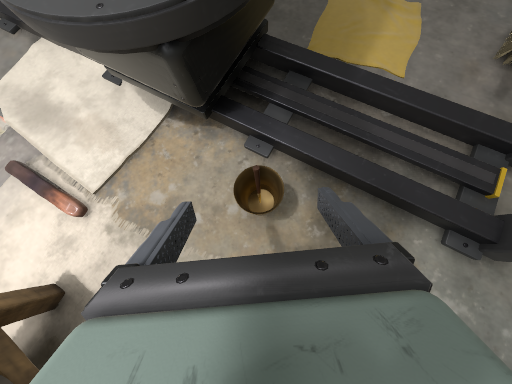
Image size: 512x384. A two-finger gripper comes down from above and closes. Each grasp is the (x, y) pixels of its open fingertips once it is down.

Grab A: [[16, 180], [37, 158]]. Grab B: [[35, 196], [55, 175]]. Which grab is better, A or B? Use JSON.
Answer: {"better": "B", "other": "off_balance"}

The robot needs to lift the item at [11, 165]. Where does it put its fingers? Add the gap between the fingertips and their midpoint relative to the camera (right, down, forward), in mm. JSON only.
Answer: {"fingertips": [[41, 199], [58, 178]], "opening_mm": 53, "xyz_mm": [-449, -6, 410]}

